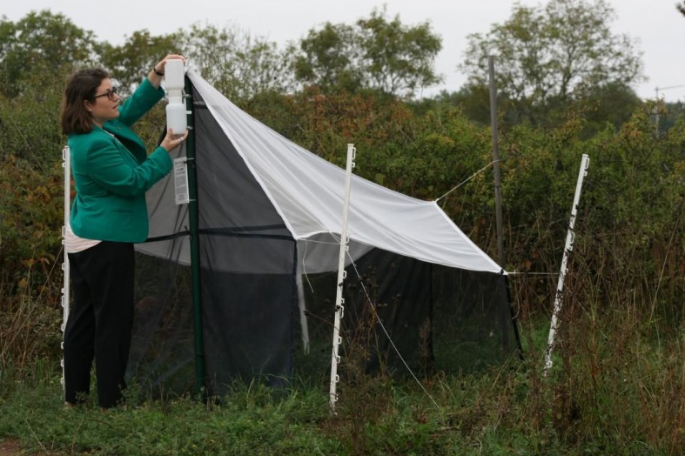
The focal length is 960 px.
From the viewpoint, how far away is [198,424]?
4.94 m

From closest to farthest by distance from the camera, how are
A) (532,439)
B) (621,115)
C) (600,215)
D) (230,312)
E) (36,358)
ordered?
(532,439)
(230,312)
(36,358)
(600,215)
(621,115)

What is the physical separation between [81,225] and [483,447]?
2.51m

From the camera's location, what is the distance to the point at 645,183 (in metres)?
9.03

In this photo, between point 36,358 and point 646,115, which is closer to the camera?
point 36,358

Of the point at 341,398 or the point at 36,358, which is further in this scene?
the point at 36,358

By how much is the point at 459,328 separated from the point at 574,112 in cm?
429

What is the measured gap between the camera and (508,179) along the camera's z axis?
30.3 feet

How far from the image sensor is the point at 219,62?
13351 mm

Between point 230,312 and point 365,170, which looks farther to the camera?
point 365,170

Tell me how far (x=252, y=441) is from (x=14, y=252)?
13.0 ft

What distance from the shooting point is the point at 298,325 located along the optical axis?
216 inches

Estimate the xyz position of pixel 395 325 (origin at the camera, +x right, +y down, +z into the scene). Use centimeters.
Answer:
(33, 62, 604)

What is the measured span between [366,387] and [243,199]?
1.56 meters

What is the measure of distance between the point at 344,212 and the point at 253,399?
3.79 feet

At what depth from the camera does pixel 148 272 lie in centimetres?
604

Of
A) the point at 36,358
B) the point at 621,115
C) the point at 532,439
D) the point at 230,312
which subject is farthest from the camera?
the point at 621,115

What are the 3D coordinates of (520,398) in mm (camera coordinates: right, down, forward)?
(1044, 1000, 5632)

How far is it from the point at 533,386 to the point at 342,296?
47.4 inches

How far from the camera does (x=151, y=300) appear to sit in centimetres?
600

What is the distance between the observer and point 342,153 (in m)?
9.90

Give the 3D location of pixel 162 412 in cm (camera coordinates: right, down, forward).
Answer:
(-101, 103, 536)

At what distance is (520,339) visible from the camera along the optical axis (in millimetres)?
6639
